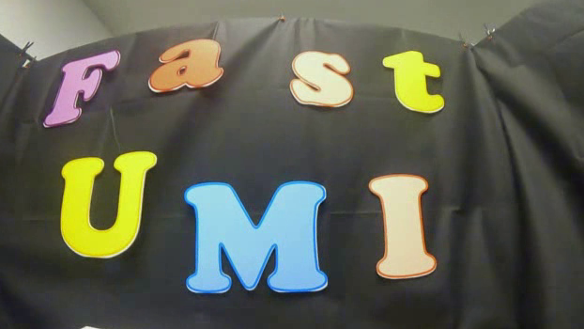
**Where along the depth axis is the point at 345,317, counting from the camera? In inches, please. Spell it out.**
twenty-five inches

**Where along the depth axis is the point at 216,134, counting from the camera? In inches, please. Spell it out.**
thirty inches

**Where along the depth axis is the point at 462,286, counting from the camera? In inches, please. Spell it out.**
twenty-five inches

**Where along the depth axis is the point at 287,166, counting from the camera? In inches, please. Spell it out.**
twenty-nine inches

